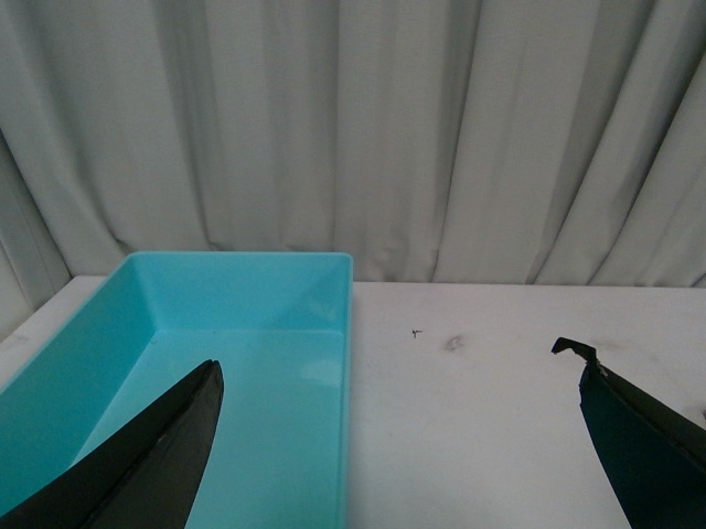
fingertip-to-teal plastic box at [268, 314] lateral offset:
left by 0.104m
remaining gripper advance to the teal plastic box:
0.333m
